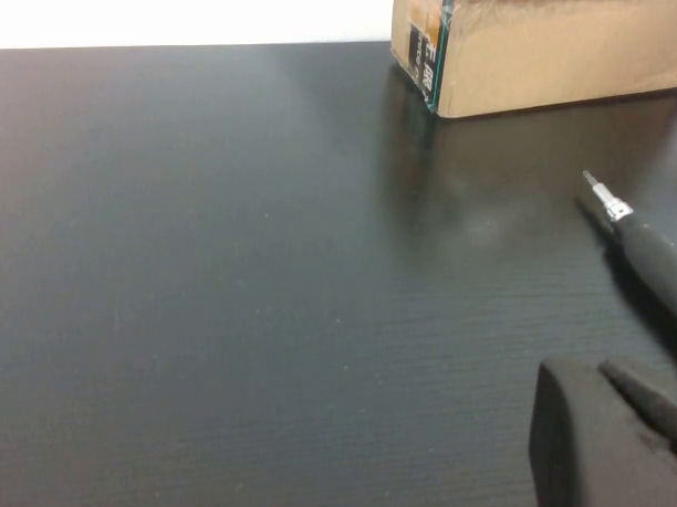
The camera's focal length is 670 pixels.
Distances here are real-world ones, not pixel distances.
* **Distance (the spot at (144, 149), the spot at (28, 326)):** 15.9 centimeters
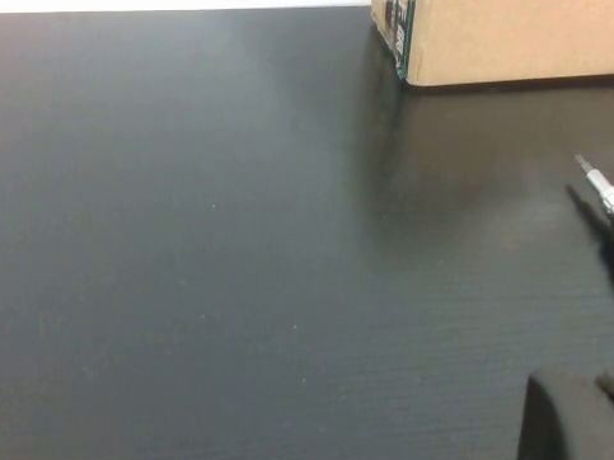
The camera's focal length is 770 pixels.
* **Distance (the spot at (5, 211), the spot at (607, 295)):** 27.3 centimeters
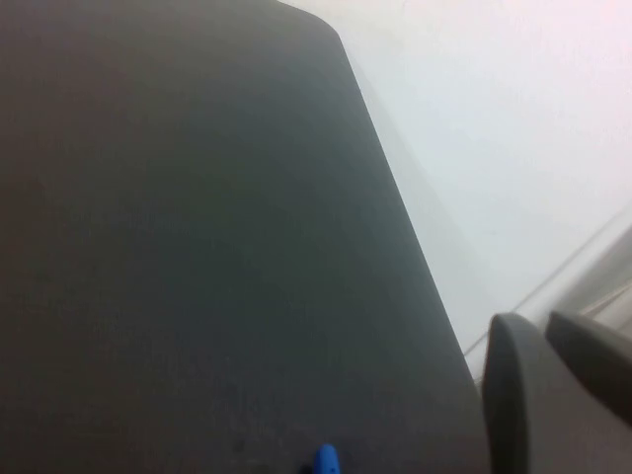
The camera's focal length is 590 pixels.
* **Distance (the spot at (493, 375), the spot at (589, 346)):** 2.1 centimeters
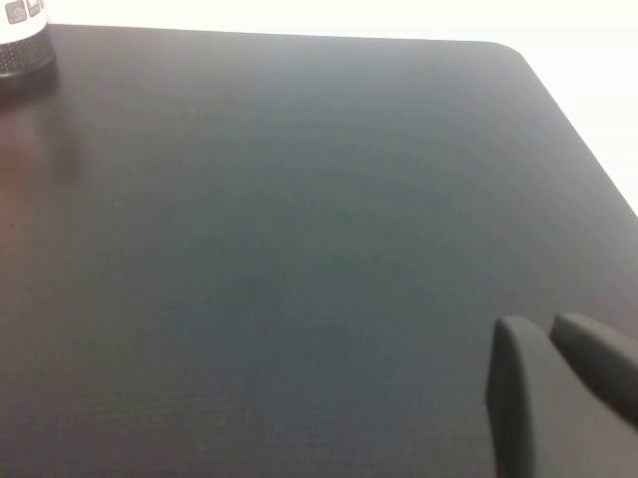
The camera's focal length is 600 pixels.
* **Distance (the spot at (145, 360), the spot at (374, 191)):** 18.7 centimeters
